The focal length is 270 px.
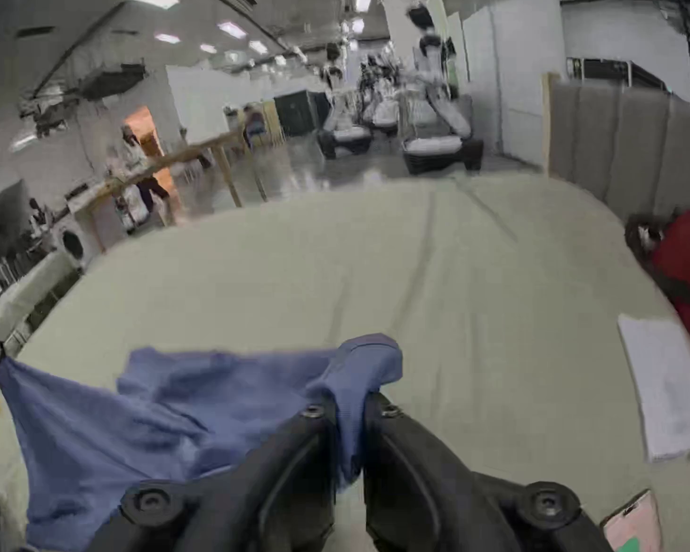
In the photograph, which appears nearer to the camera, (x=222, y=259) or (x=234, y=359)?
(x=234, y=359)

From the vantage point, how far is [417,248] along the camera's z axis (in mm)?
504

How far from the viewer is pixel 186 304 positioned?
503mm

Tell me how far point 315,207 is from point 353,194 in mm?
132

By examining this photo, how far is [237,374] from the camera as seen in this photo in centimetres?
32.1

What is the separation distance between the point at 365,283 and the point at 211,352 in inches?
10.79

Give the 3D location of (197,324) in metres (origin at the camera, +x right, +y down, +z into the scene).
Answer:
(-0.273, 0.087, 0.439)

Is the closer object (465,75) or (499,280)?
(499,280)

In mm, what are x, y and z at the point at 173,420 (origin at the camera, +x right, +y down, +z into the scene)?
(-217, 179, 258)

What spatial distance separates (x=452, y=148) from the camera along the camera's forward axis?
190.4 centimetres

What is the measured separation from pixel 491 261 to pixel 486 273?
0.131ft

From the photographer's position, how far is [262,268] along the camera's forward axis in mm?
555

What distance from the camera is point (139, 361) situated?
1.181ft

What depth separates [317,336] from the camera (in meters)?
0.37

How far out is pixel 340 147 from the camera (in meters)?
3.24

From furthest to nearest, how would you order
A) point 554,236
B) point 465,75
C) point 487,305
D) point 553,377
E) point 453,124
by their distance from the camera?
1. point 465,75
2. point 453,124
3. point 554,236
4. point 487,305
5. point 553,377

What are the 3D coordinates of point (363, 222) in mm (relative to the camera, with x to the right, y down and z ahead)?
(46, -131, 645)

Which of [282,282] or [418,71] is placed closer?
[282,282]

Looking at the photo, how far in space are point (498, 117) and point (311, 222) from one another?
290.3cm

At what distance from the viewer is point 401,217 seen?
0.63 metres

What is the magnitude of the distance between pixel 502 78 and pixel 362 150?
6.473 feet

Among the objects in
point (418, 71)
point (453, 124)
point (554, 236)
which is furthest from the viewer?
point (453, 124)

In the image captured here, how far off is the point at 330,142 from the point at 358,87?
0.86 meters
